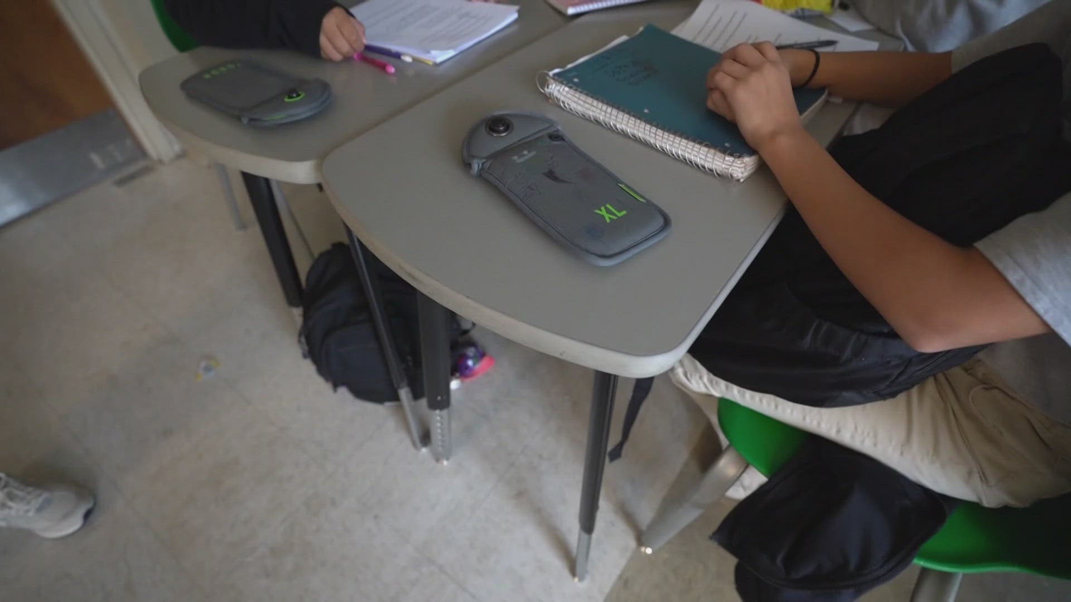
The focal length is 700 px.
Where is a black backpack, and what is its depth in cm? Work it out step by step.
Position in the image: (356, 328)
Edge pixels: (326, 251), (392, 401)
Apparent size = √((392 - 326)² + (401 - 251)²) = 164 px
True size ≈ 29.0 cm
Distance from the camera = focal length · true size / apparent size = 700 · 29.0 / 164 = 123.8 cm
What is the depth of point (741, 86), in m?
0.726
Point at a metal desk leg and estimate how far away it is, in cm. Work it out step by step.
Position in the image: (385, 335)
Edge pixels: (348, 226), (419, 449)
Apparent size = √((419 - 348)² + (449 - 226)²) = 234 px
True size ≈ 36.0 cm
Distance from the camera = focal length · true size / apparent size = 700 · 36.0 / 234 = 107.7 cm
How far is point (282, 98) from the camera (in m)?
0.794
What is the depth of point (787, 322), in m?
0.751
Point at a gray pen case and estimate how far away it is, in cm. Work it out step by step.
Position in the image: (563, 188)
Edge pixels: (473, 125), (649, 246)
Apparent size = √((649 - 473)² + (246 - 125)²) = 214 px
True size ≈ 20.5 cm
Distance from the camera = focal length · true size / apparent size = 700 · 20.5 / 214 = 67.1 cm
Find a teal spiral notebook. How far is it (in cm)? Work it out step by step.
Position in the image: (661, 100)
Edge pixels: (556, 69), (806, 115)
Apparent size = √((806 - 556)² + (115 - 69)²) = 254 px
True size ≈ 28.7 cm
Distance from the camera = focal length · true size / apparent size = 700 · 28.7 / 254 = 79.1 cm
